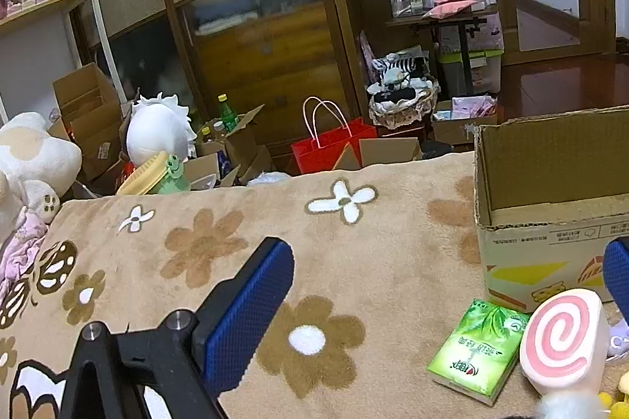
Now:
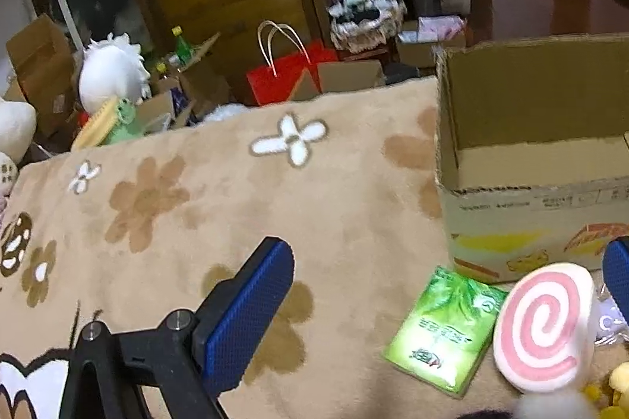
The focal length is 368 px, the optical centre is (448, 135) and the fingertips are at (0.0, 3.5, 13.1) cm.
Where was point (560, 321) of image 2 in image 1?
[574, 331]
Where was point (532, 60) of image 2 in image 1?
[552, 131]
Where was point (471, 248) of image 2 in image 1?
[502, 279]
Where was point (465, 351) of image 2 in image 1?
[496, 362]
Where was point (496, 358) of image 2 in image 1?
[521, 364]
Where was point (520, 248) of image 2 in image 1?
[541, 280]
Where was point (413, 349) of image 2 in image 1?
[453, 361]
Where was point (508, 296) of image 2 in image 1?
[532, 316]
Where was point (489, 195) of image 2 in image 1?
[515, 231]
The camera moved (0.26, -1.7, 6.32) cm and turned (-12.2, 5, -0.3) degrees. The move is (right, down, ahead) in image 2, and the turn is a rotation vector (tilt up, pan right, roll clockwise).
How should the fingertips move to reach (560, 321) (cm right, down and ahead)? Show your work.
In image 1: (574, 331)
Lens distortion: too large to triangulate
Depth ≈ 17.0 cm
Right of the camera ≈ 5.9 cm
Down from the camera ≈ 9.9 cm
From the fingertips = (right, down, depth) - fingertips = (5.9, 9.9, 17.0) - (0.0, 3.5, 13.1) = (5.9, 6.4, 3.9) cm
Between the fingers? no
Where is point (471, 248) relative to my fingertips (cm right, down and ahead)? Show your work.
In image 1: (502, 279)
Lens distortion: too large to triangulate
Depth ≈ 21.1 cm
Right of the camera ≈ 1.4 cm
Down from the camera ≈ 6.7 cm
From the fingertips = (right, down, depth) - fingertips = (1.4, 6.7, 21.1) - (0.0, 3.5, 13.1) = (1.4, 3.2, 8.0) cm
Between the fingers? no
